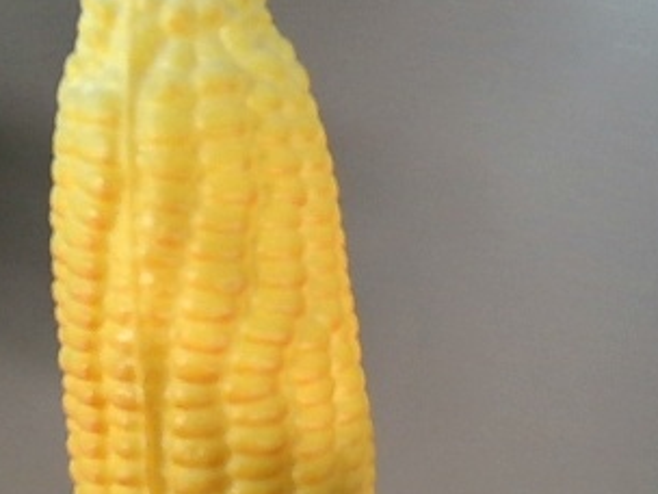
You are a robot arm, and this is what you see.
camera range to the surface at (336, 460) - 12.2 cm
the surface at (643, 157) depth estimate - 33.4 cm
pixel of the corn - (206, 339)
